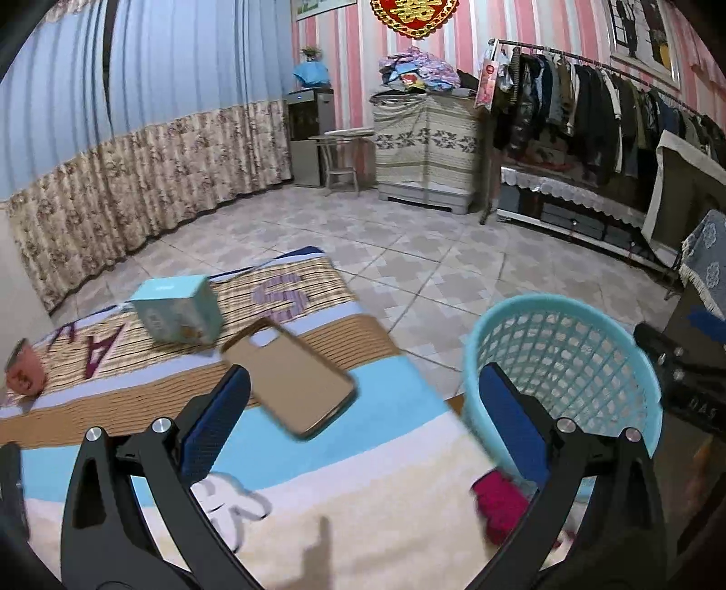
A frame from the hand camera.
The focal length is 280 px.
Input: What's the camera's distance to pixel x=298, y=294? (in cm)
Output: 36cm.
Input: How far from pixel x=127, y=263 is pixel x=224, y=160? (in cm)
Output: 128cm.
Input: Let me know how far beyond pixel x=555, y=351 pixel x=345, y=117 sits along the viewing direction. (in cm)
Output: 210cm.
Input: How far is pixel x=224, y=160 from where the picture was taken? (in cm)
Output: 219cm.
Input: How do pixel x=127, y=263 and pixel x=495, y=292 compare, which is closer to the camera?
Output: Pixel x=495, y=292.
